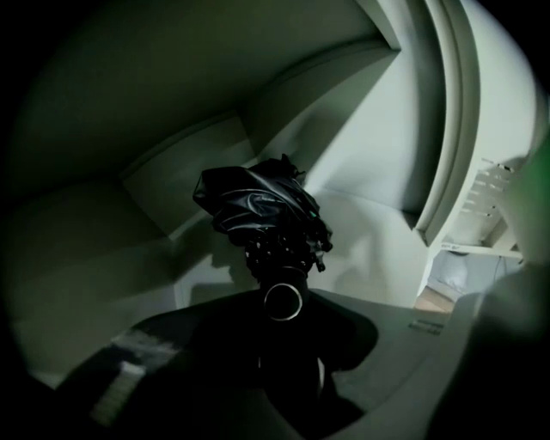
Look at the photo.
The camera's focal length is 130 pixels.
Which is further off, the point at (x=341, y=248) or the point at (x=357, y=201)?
the point at (x=357, y=201)

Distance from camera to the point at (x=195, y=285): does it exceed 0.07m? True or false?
true

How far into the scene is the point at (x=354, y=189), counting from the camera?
around 0.180m

